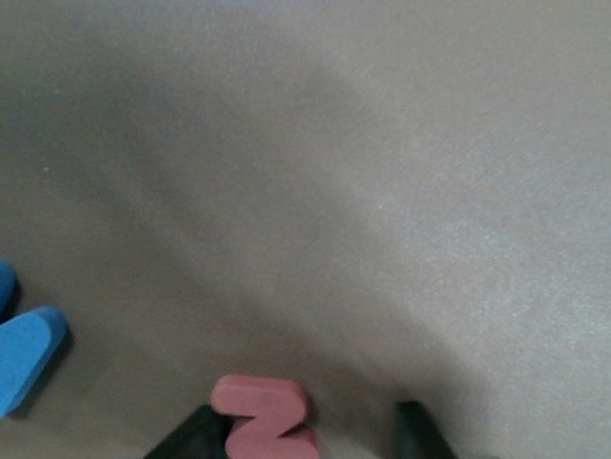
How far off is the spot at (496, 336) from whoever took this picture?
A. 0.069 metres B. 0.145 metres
B

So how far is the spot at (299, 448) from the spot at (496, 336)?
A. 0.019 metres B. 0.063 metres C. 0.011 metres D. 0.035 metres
B

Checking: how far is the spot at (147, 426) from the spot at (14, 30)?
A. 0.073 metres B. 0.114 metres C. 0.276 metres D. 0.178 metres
B

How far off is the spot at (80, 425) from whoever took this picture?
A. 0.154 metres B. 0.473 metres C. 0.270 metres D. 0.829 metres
A

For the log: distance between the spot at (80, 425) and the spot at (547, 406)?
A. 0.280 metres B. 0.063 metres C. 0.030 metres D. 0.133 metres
D

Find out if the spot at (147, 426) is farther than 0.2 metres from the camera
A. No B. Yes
A

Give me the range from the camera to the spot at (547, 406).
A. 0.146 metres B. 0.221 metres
A

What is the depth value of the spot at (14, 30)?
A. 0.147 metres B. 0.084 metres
A

